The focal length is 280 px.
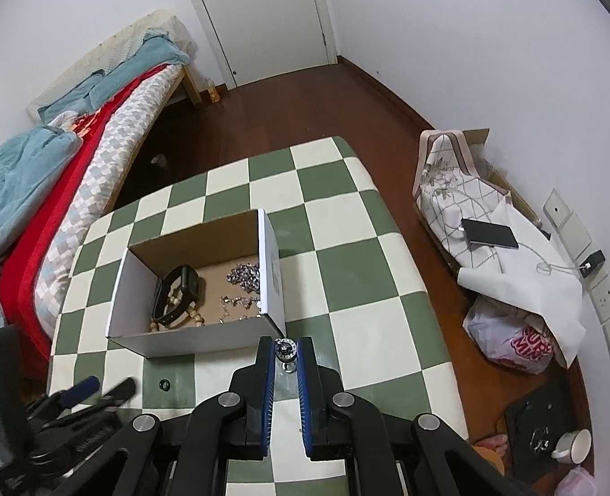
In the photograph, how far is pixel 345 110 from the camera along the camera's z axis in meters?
1.402

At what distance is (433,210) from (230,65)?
6.550 ft

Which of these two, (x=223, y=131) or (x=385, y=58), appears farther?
(x=223, y=131)

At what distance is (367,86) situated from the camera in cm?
157.9

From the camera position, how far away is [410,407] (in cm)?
20.4

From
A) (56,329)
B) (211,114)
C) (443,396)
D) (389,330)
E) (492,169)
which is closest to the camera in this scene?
(443,396)

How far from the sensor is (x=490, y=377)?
0.544m

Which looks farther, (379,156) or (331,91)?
(331,91)

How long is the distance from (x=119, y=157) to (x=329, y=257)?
2.572 feet

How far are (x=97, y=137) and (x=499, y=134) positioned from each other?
4.381 ft

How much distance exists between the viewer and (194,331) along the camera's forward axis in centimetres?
21.7

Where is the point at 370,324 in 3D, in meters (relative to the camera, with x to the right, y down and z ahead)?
(0.065, 0.073, 0.259)

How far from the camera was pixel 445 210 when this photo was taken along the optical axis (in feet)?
2.022

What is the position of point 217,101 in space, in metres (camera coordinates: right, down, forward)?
(-0.654, -1.156, 1.869)

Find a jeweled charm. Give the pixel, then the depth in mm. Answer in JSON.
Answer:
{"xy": [285, 350], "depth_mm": 123}

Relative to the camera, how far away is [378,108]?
4.486 feet

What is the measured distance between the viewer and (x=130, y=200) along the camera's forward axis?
1280mm

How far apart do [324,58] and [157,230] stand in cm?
219.8
